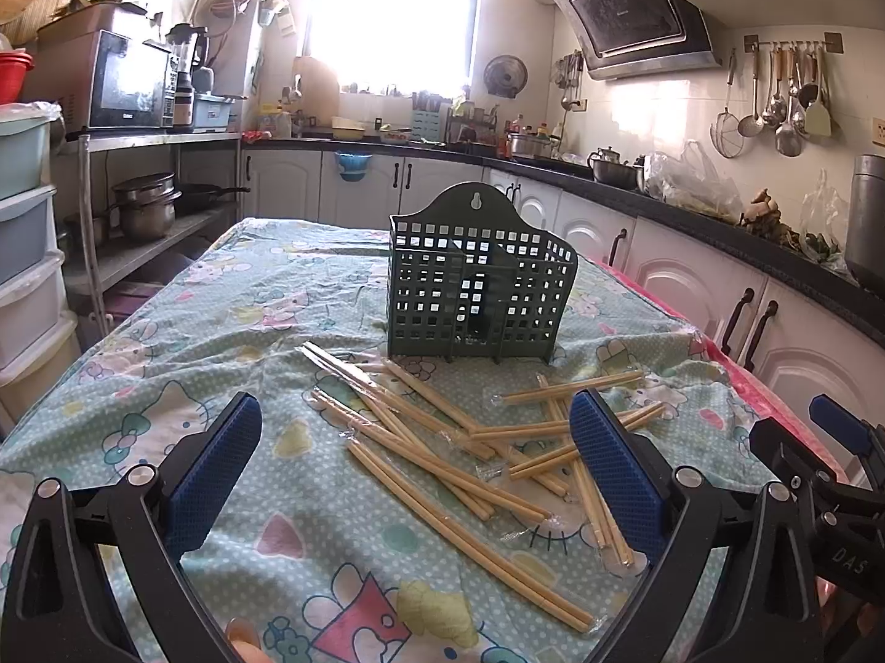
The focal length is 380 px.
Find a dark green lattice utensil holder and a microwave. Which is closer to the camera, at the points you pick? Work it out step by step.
Dark green lattice utensil holder: pixel (477, 288), depth ≈ 35.5 cm
Microwave: pixel (121, 81), depth ≈ 66.1 cm
Comparison: 35.5 < 66.1
Closer: dark green lattice utensil holder
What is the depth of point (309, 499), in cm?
18.7
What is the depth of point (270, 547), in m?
0.16
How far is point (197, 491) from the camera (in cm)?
6.7
